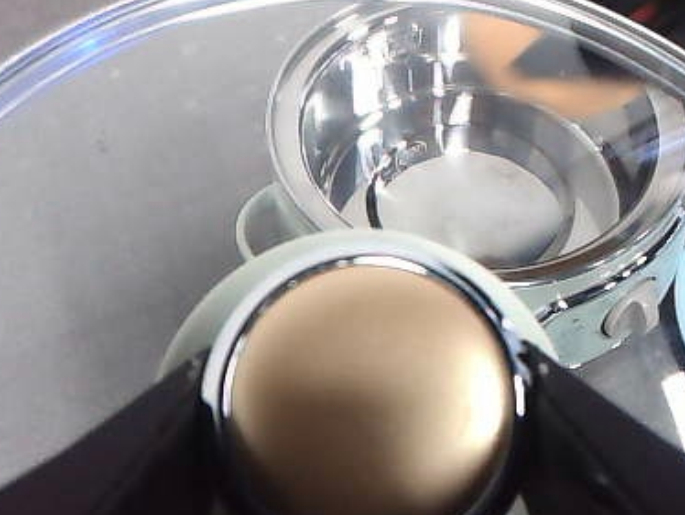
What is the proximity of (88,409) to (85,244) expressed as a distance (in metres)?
0.13

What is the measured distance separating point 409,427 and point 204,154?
0.56 meters

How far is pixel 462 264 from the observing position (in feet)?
0.37

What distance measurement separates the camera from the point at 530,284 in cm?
40.3

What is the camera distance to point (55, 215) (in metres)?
0.62

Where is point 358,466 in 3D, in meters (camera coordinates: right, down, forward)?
(0.002, 0.025, 0.102)

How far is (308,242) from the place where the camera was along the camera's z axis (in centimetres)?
11.5

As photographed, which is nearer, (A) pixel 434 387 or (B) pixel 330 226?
(A) pixel 434 387

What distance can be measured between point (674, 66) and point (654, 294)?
265 millimetres

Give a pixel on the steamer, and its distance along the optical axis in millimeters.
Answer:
(482, 154), 535 millimeters

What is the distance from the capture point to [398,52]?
0.50 m

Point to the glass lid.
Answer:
[44,222]

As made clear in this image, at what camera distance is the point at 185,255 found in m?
0.59

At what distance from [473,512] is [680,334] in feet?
1.49

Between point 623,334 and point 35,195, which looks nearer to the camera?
point 623,334

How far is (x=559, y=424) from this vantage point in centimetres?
10.3

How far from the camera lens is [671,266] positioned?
0.45 metres

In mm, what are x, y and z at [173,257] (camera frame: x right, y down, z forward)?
(-119, 0, 592)

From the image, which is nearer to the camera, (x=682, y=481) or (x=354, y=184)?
(x=682, y=481)
